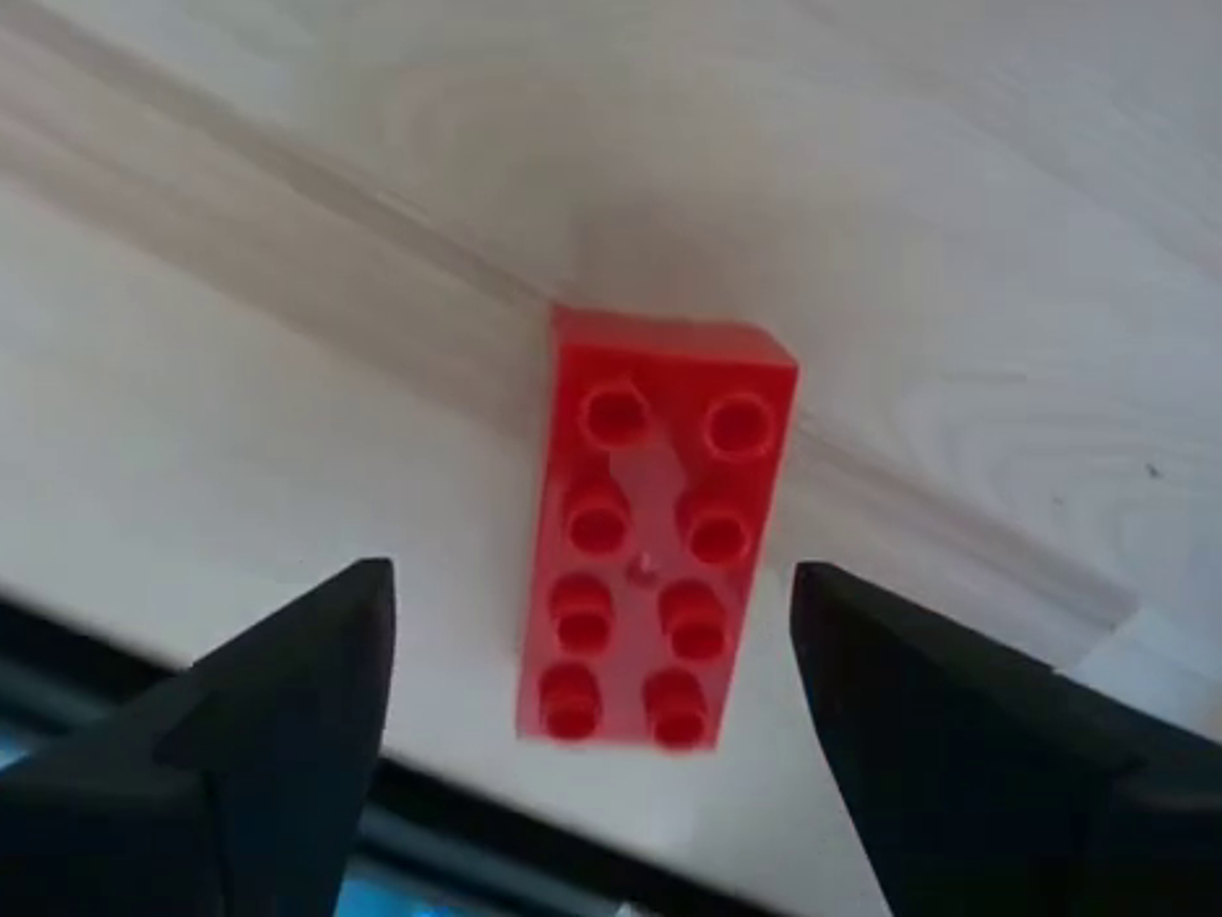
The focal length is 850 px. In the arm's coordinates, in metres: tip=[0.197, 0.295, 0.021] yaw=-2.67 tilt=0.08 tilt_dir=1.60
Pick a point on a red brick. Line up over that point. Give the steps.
Red brick: at (655, 524)
Going straight down, the gripper lands at: (599, 554)
Gap right in the picture ≈ 0.007 m
Gap up in the picture ≈ 0.003 m
Picture right, in the arm's axes = (cos(yaw), sin(yaw)) = (cos(-2.67), sin(-2.67)) = (-0.891, -0.454)
Picture up, in the arm's axes = (-sin(yaw), cos(yaw)) = (0.454, -0.891)
Move = gap right × picture right + gap up × picture up = 0.007 × (-0.891, -0.454) + 0.003 × (0.454, -0.891) = (-0.005, -0.006) m
Target = tip + move = (0.197, 0.295) + (-0.005, -0.006) = (0.192, 0.289) m
Length of the move = √((-0.005)² + (-0.006)²) = 0.008 m
Lined up before the move (within 0.02 m)? 0.008 < 0.02, so yes
